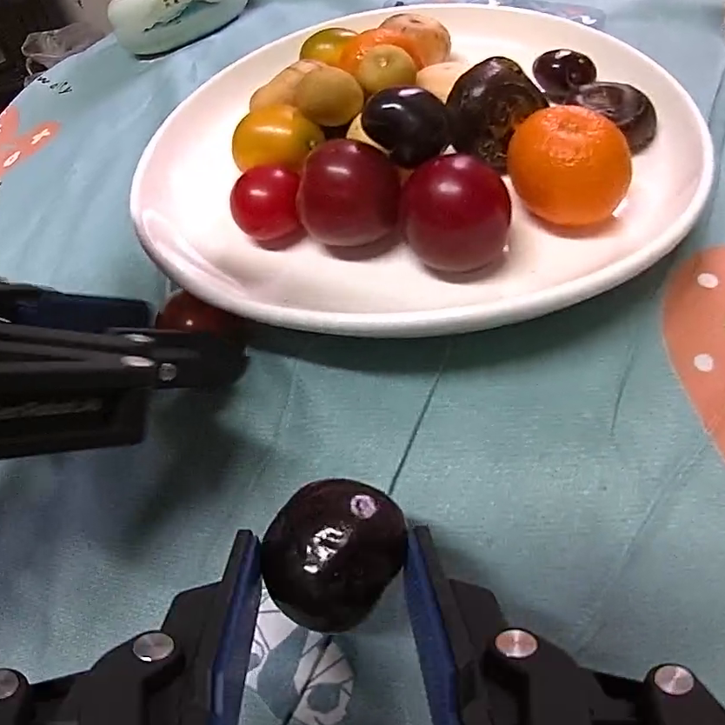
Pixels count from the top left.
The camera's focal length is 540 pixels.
Operator: If the camera moved only as far as the dark plum is away, would it still fall short of the red tomato at column 192, row 315?
[a] yes
[b] no
Robot: a
Operator: Turn this photo 90° to the right: does the red tomato at column 192, row 315 end up above or below the dark plum?
[a] above
[b] below
Robot: a
Operator: If the frame stays fixed, which way must the picture move to put the red tomato at column 192, row 315 in the centre, right or left?
[a] left
[b] right
Robot: b
Operator: Suppose a cable pulls the dark plum and the red tomato at column 192, row 315 toward the lens at the same speed. Does the dark plum arrive first?
[a] yes
[b] no
Robot: a
Operator: Scrolling through this picture from its upper end, which of the red tomato at column 192, row 315 or the dark plum do you come across first?
[a] the red tomato
[b] the dark plum
Robot: a
